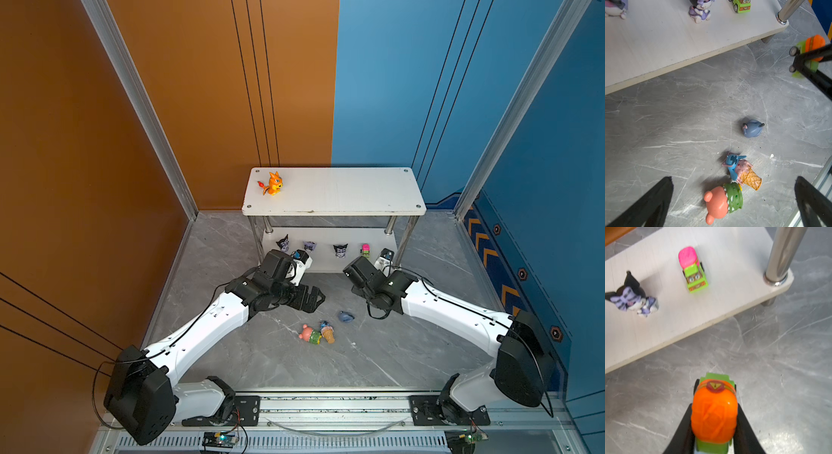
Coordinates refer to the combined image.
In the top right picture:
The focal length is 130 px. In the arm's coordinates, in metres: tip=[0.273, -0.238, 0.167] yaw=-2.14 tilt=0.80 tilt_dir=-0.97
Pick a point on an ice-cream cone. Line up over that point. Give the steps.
Ice-cream cone: pixel (743, 170)
Where the gripper would land: (701, 162)
Gap right in the image ≈ 0.068 m
Gap up in the image ≈ -0.013 m
Image right, in the arm's axes = (cos(yaw), sin(yaw)) = (cos(-2.14), sin(-2.14)) = (-0.539, -0.842)
Image up, in the arm's axes = (-sin(yaw), cos(yaw)) = (0.842, -0.539)
Move = gap right × image right + gap up × image up = 0.068 × (-0.539, -0.842) + (-0.013) × (0.842, -0.539) = (-0.048, -0.050) m
New position = tip + move = (0.273, -0.238) + (-0.048, -0.050) = (0.225, -0.288) m
Distance to move = √((-0.048)² + (-0.050)²) = 0.069 m
Lined up to begin with (within 0.02 m)? 0.069 ≥ 0.02, so no
